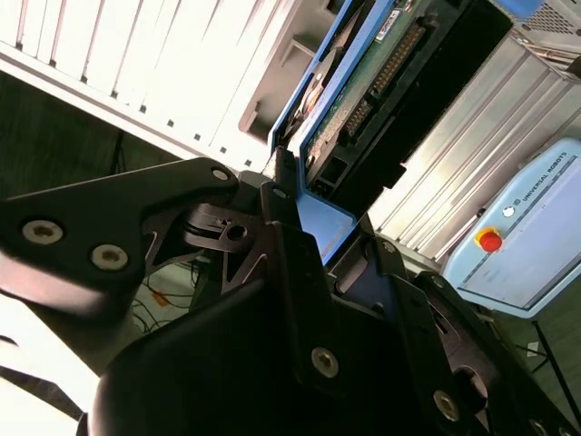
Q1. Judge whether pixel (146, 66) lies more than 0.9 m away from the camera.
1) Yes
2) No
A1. 2

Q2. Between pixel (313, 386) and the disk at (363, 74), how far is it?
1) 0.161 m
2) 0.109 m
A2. 2

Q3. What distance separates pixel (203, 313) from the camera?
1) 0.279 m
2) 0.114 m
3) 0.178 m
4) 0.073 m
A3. 4

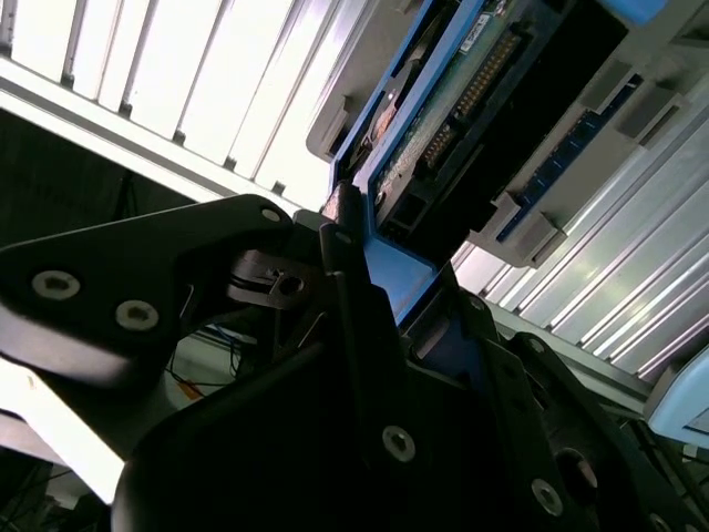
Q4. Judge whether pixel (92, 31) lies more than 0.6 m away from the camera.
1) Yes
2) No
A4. 2

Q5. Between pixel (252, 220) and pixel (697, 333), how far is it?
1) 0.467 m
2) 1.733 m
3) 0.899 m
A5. 1

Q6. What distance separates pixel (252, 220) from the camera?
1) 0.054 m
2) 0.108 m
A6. 2

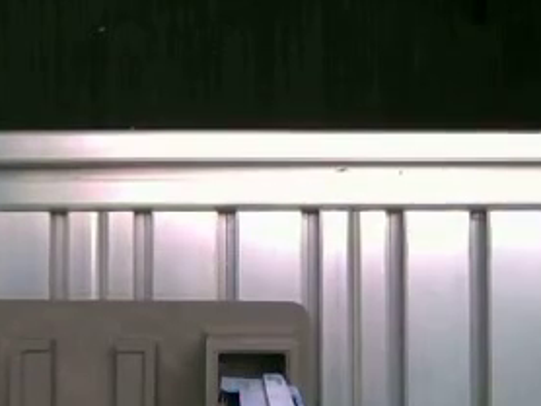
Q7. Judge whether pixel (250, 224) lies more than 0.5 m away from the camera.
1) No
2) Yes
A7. 1

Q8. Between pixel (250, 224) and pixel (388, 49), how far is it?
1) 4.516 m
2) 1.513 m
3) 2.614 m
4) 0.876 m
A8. 4

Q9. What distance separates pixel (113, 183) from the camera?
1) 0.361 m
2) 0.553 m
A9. 1

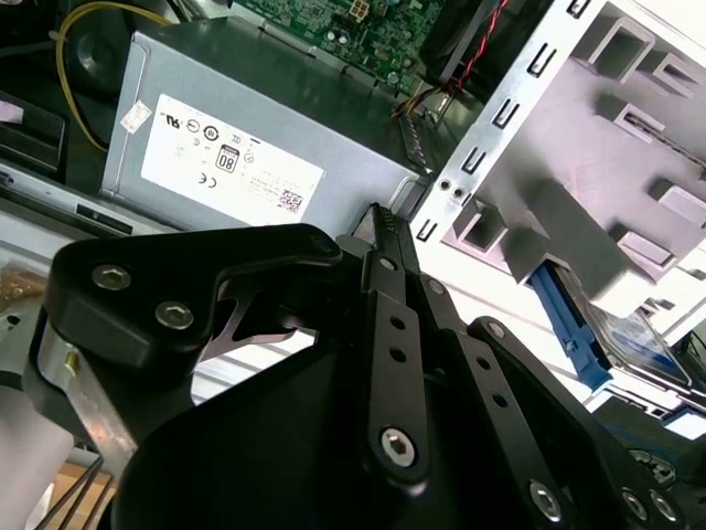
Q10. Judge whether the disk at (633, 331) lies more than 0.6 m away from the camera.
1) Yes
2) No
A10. 2

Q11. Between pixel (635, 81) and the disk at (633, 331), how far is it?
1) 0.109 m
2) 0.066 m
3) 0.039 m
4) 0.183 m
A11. 4

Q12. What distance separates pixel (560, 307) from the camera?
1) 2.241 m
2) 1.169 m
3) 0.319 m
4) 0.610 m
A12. 3

